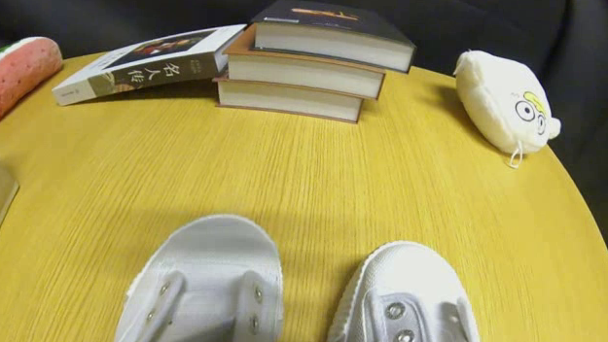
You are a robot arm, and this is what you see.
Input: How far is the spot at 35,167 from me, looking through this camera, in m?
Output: Roughly 0.278 metres.
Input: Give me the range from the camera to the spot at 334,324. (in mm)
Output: The camera is 161 millimetres from the spot at 334,324.
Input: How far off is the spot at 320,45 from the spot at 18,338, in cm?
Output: Somewhere around 41.0 centimetres.
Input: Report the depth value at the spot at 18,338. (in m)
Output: Approximately 0.131 metres.
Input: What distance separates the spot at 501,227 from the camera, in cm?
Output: It's 26.7 centimetres away.
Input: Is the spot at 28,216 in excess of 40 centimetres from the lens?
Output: no
